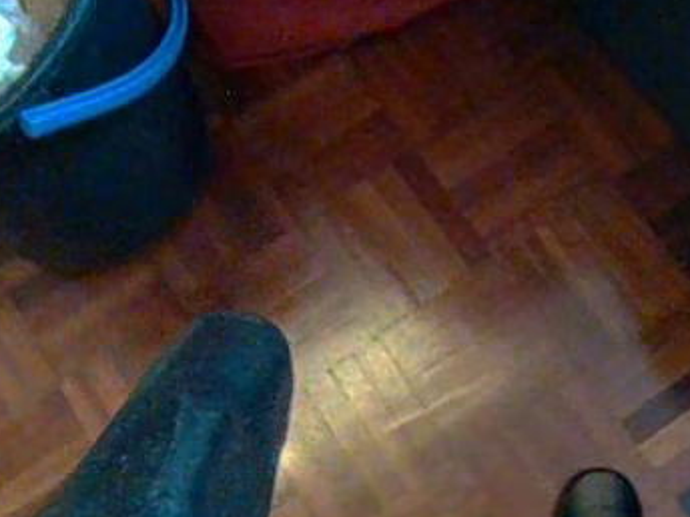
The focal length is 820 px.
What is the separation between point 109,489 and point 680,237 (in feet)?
2.265

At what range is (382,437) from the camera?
2.213 feet

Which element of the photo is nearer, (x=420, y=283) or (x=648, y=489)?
(x=648, y=489)

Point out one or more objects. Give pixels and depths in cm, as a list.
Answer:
- parquet floor (412, 293): 70.9 cm

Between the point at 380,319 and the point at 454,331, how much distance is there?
6.6cm

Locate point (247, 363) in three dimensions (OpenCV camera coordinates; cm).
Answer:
(-1.0, 1.1, 8.5)

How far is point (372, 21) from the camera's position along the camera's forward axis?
2.497ft

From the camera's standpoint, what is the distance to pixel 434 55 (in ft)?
2.533

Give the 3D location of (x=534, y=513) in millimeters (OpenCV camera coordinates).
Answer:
(154, 209, 634)

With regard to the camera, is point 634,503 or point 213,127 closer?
point 634,503

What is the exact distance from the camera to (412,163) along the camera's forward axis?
29.36 inches

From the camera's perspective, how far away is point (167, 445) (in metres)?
0.070

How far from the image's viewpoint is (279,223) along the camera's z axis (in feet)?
2.458

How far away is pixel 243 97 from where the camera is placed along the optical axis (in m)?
0.792

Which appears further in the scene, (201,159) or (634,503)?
(201,159)

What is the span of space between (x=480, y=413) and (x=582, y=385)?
0.295 ft

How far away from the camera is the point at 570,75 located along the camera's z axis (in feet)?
2.438

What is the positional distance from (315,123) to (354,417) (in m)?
0.278
